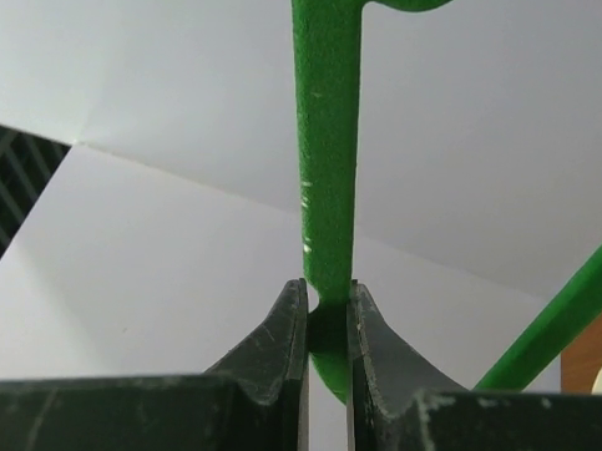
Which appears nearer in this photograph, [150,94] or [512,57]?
[512,57]

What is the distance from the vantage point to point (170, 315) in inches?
30.68

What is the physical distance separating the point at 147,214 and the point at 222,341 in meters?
0.255

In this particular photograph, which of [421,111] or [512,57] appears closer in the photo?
[512,57]

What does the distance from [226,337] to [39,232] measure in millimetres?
347

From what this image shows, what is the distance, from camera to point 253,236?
33.84 inches

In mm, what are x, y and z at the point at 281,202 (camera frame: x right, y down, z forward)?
(-34, -40, 874)

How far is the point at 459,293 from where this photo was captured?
34.17 inches

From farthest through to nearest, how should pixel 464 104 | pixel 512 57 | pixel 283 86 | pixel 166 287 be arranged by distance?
pixel 166 287
pixel 283 86
pixel 464 104
pixel 512 57

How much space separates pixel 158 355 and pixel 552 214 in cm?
62.4

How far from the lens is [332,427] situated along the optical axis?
2.338ft

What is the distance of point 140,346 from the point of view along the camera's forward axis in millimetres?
753

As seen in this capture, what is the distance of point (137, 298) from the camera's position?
0.786 metres

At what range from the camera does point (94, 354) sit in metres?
0.740

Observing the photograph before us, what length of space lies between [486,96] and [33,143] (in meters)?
2.897

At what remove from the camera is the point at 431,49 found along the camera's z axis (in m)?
0.543

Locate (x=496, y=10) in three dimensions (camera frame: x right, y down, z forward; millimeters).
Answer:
(198, -218, 485)

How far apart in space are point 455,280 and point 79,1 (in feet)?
2.366

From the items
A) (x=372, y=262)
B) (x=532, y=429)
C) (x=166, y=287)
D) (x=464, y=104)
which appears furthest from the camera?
(x=372, y=262)

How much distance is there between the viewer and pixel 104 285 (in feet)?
2.584

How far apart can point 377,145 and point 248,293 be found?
32.1 cm

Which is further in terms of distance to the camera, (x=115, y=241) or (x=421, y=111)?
(x=115, y=241)

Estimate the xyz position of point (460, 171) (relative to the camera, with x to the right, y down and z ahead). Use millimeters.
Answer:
(226, -77, 682)
